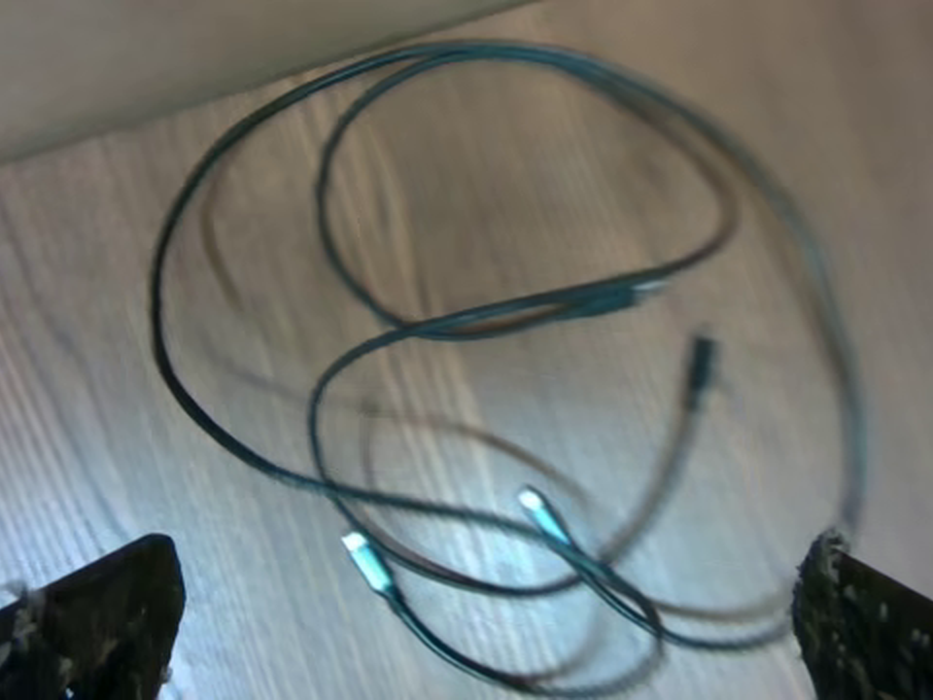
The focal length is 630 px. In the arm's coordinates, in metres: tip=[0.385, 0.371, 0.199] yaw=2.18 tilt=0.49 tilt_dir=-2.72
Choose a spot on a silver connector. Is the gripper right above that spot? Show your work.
Silver connector: at (370, 564)
Spot straight below the gripper: (449, 434)
Offset right in the image ≈ -0.036 m
Offset up in the image ≈ -0.060 m
Image right, in the arm's axes = (cos(yaw), sin(yaw)) = (cos(2.18), sin(2.18)) = (-0.572, 0.820)
Image up, in the arm's axes = (-sin(yaw), cos(yaw)) = (-0.820, -0.572)
Move = offset right * image right + offset up * image up = -0.036 * (-0.572, 0.820) + (-0.060) * (-0.820, -0.572) = (0.070, 0.005) m
New position = tip + move = (0.385, 0.371) + (0.070, 0.005) = (0.455, 0.376) m
Distance to move = sqrt(0.070^2 + 0.005^2) = 0.070 m
Lined up (within 0.02 m)? 0.070 >= 0.02, so no
